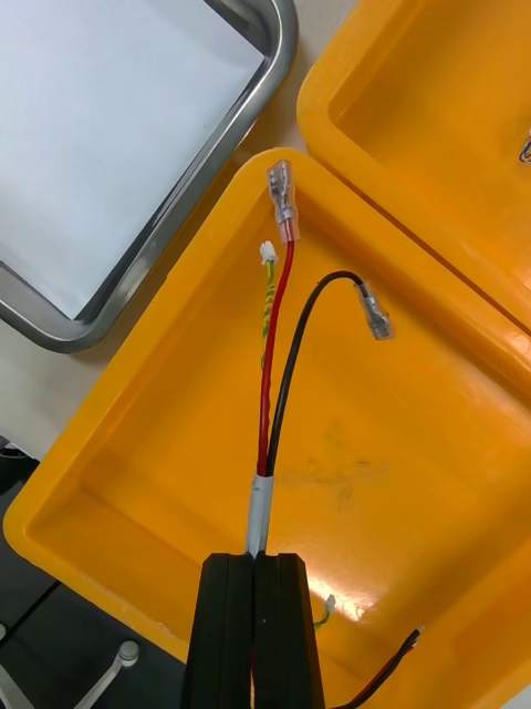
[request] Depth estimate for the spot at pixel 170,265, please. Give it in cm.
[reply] 29.5 cm.
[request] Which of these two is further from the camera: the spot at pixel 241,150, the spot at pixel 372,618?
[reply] The spot at pixel 372,618.
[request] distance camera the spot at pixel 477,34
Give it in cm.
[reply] 25.0 cm.
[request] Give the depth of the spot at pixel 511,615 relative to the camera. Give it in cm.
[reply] 30.8 cm.
